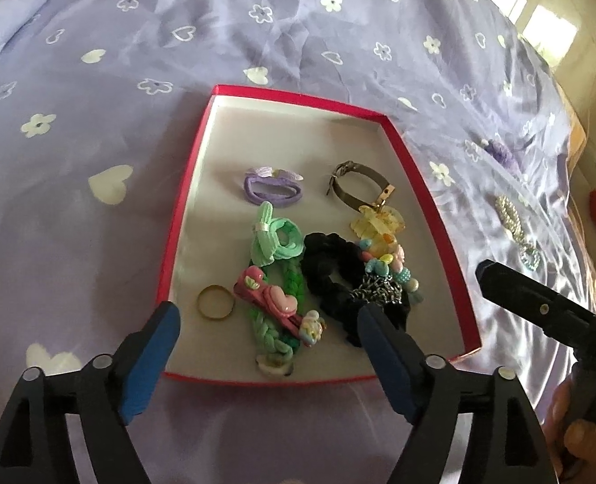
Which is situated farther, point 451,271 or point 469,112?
point 469,112

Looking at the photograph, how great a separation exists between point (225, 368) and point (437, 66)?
2.168ft

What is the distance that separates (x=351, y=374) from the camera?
151mm

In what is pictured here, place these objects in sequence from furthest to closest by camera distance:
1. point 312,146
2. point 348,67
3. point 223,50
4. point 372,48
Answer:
point 372,48, point 348,67, point 223,50, point 312,146

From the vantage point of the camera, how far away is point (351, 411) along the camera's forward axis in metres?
0.130

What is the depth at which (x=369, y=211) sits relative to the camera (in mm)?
205

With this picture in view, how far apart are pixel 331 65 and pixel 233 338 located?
15.94 inches

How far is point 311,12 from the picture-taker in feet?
1.205

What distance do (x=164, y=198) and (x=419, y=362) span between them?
0.612ft

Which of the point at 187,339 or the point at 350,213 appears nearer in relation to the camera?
the point at 187,339

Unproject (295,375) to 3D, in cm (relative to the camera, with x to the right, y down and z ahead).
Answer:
(0.0, 7.5, 14.3)

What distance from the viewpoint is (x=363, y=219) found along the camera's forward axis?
204mm

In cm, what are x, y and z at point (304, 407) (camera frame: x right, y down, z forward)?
(0.6, 8.8, 12.8)

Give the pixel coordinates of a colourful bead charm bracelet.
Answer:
(389, 270)

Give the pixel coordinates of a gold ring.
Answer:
(216, 308)

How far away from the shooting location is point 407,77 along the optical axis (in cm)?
44.3

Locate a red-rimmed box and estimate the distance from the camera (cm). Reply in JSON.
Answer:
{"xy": [192, 181], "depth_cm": 19.2}

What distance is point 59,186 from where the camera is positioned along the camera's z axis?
15.4 centimetres

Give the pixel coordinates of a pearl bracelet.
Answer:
(514, 225)

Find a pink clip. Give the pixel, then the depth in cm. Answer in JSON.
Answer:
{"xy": [268, 301], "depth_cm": 14.6}

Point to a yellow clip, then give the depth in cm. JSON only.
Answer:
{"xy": [376, 221], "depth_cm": 20.2}

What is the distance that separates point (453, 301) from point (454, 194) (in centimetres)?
17.4

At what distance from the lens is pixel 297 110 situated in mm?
294
